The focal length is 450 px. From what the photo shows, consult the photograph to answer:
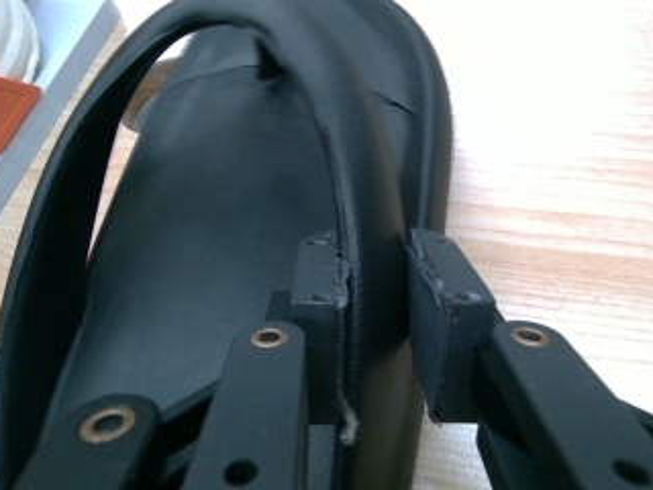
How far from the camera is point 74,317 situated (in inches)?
6.54

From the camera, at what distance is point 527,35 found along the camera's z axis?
190 millimetres

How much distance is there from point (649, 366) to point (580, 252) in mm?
38

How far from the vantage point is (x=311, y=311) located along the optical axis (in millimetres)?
75

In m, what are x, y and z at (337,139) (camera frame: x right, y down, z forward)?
(0.002, -0.021, 0.090)

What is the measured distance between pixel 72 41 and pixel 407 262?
0.22m

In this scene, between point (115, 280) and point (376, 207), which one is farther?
point (115, 280)

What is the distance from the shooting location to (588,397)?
0.06 m

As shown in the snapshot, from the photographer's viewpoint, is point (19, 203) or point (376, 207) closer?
point (376, 207)

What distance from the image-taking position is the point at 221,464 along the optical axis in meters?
0.05

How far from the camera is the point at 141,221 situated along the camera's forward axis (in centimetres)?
17.5

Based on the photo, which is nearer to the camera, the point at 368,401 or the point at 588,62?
the point at 368,401

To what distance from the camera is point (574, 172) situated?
0.15 meters

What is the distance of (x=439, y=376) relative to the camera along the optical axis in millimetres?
75

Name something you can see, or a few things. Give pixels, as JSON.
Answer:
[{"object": "rack", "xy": [39, 160]}]

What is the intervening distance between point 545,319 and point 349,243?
8.0 cm

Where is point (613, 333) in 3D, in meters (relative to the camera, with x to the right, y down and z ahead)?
(0.084, 0.026, 0.127)
